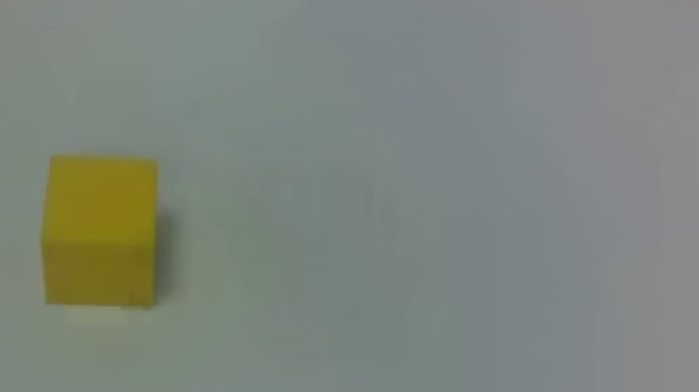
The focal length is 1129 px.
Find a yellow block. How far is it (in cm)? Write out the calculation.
Pixel: (99, 230)
Endpoints: (99, 157), (99, 306)
Apparent size = 306 − 157 = 149 px
Physical size ≈ 5.5 cm
Depth = focal length × physical size / apparent size = 1129 × 5.5 / 149 = 41.7 cm
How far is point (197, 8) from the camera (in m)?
0.523
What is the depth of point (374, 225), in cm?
45.2
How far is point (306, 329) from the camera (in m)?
0.420
